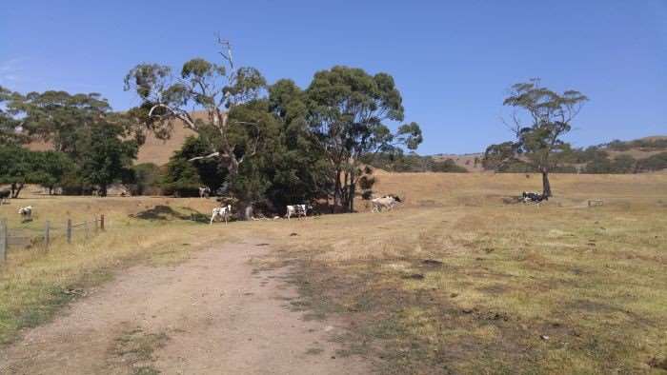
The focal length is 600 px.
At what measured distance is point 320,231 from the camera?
93.0ft

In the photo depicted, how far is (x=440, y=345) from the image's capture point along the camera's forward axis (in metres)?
8.58

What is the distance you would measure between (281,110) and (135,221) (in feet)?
49.8

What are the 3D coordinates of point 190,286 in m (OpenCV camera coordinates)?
(-3.33, 2.29, 13.99)

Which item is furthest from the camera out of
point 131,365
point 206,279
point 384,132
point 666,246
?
point 384,132

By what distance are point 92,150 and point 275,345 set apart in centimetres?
5470

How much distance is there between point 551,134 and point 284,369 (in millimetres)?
51904

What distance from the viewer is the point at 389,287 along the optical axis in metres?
13.2

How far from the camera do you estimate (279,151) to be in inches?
1703

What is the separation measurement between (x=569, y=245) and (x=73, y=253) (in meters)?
16.1

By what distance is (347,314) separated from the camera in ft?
35.9

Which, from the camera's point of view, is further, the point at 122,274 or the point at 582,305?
the point at 122,274

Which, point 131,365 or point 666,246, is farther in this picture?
point 666,246

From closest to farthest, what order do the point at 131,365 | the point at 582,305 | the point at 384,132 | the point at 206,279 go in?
the point at 131,365 < the point at 582,305 < the point at 206,279 < the point at 384,132

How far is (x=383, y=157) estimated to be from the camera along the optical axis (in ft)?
162

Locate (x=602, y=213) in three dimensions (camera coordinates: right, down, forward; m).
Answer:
(13.33, 1.30, 29.81)

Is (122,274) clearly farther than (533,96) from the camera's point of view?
No

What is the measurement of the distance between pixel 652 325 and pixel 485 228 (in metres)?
15.6

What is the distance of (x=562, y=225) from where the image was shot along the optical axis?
1003 inches

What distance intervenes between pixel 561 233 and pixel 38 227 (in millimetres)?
31438

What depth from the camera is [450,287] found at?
12734 millimetres

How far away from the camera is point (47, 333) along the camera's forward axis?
368 inches

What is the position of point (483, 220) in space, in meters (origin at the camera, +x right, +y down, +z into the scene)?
(7.02, 1.54, 28.16)
